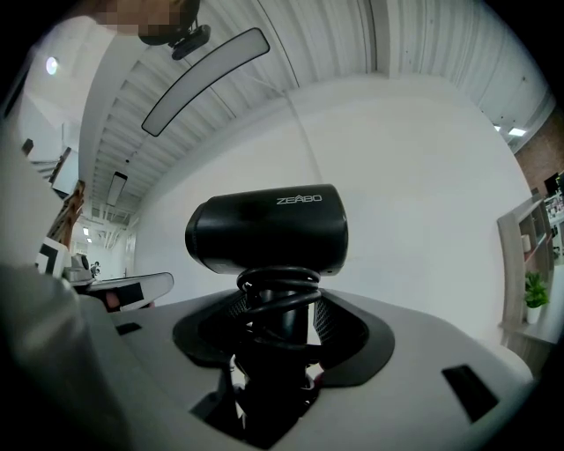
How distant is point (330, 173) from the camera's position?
63.2 cm

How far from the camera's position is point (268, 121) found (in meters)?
0.916

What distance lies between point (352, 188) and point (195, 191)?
122.6cm

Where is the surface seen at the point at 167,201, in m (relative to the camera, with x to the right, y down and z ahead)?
(-1.380, -0.277, 1.302)

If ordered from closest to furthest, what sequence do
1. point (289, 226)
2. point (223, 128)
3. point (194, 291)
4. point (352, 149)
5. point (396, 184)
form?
point (289, 226)
point (396, 184)
point (352, 149)
point (194, 291)
point (223, 128)

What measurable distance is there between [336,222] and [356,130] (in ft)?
2.846

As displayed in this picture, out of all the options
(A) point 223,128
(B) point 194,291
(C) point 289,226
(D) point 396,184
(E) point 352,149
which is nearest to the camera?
(C) point 289,226

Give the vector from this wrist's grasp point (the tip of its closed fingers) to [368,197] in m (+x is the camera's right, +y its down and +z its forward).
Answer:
(0.401, -0.174, 0.430)

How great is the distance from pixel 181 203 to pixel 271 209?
1450 millimetres

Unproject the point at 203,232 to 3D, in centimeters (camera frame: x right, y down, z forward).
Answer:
(-6.2, 0.6, 9.5)

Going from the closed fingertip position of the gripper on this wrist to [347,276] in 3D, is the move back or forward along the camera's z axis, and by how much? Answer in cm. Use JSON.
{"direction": "forward", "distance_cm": 39.5}

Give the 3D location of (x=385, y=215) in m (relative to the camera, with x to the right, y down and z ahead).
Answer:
(0.451, -0.039, 0.493)

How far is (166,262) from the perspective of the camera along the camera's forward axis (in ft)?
3.386

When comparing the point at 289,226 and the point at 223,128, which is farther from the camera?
the point at 223,128

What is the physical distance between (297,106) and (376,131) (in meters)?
0.648

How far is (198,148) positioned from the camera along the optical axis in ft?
4.249

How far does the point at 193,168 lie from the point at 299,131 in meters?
1.136

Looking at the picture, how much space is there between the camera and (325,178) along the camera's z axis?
2.079ft

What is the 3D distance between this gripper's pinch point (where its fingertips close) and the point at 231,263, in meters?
0.040

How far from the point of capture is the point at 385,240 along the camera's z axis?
473 mm

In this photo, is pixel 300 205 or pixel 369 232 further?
pixel 369 232

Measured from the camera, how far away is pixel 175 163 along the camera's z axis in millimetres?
1511

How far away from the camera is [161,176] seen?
1.678m

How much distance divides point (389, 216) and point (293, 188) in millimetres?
600

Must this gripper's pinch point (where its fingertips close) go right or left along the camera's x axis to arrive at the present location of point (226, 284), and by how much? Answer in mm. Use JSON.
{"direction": "left", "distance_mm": 318}

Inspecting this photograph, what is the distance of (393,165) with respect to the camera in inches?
20.26

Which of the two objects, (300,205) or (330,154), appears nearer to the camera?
(300,205)
